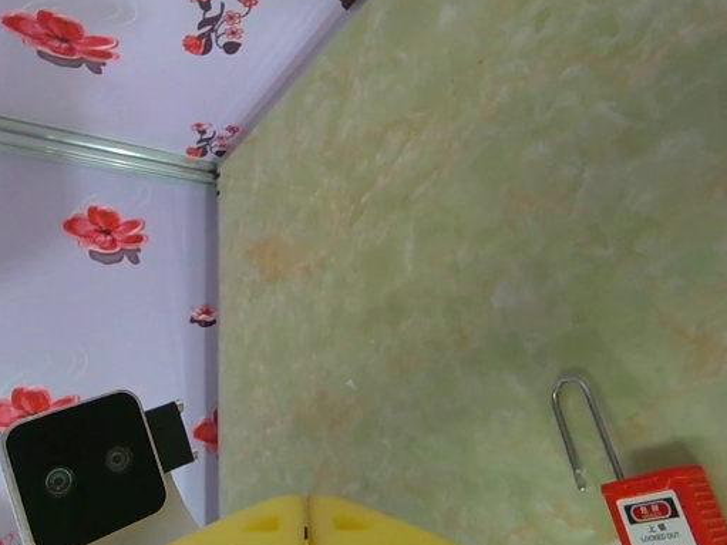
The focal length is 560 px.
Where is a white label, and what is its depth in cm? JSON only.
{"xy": [659, 532], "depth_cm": 23.5}
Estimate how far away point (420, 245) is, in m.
0.42
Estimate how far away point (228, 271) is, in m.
0.75
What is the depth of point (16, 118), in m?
0.75
